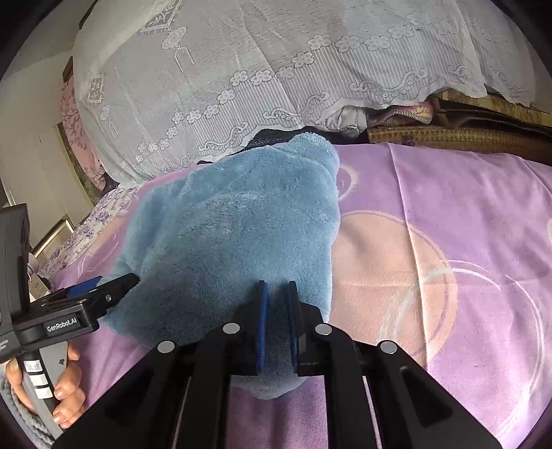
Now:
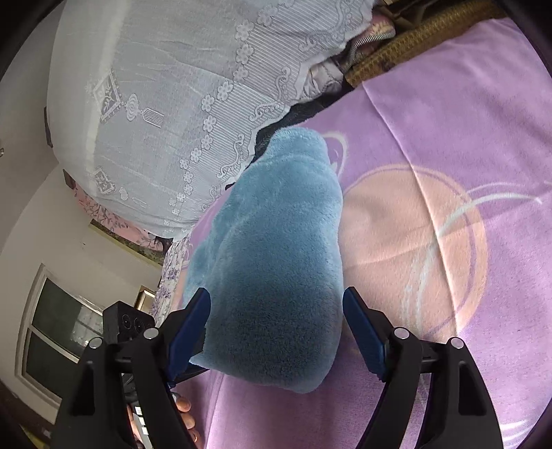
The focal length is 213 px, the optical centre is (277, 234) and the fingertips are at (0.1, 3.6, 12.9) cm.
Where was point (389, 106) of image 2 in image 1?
[407, 172]
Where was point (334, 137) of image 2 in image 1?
[345, 170]
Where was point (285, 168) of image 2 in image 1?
[307, 170]
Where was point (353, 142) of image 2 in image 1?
[363, 182]
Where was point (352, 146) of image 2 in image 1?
[360, 185]
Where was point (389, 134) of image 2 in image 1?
[398, 192]
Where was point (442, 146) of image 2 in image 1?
[438, 221]
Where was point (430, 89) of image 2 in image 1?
[446, 178]
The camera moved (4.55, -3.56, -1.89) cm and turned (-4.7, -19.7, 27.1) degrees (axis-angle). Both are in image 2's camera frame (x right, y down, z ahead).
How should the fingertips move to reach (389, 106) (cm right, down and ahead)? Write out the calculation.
Same point in image 1: (407, 172)
Lens distortion: large, but it has little effect on this depth
With the camera's turn undone = (407, 172) rotated by (4.7, 19.7, -27.1) degrees = (475, 36)
Parallax in x = 475 − 389 = 86 px
Pixels from centre = 475 − 277 = 198 px
Depth = (focal length × move right − pixels from centre × move ahead) / parallax = (213 × 4.55 − 198 × (-1.89)) / 86 = (969.15 − (-374.22)) / 86 = 1343.37 / 86 = 15.6 cm
Right of the camera ≈ 10.7 cm
Down from the camera ≈ -12.3 cm
From the fingertips = (right, down, depth) − fingertips = (10.7, -12.3, 15.6) − (0.1, 3.6, 12.9) = (10.6, -15.9, 2.7) cm
Would closing now pinch that exact spot? no
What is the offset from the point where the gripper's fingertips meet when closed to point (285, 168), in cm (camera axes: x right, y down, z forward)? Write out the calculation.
Same point in image 1: (307, 170)
Lens distortion: small
With the camera's turn undone = (307, 170) rotated by (4.7, 19.7, -27.1) degrees = (345, 118)
Parallax in x = 345 − 285 = 60 px
Pixels from centre = 345 − 277 = 68 px
Depth = (focal length × move right − pixels from centre × move ahead) / parallax = (213 × 4.55 − 68 × (-1.89)) / 60 = (969.15 − (-128.52)) / 60 = 1097.67 / 60 = 18.3 cm
Right of the camera ≈ 0.7 cm
Down from the camera ≈ -5.9 cm
From the fingertips = (right, down, depth) − fingertips = (0.7, -5.9, 18.3) − (0.1, 3.6, 12.9) = (0.6, -9.5, 5.4) cm
Would closing now pinch that exact spot? no
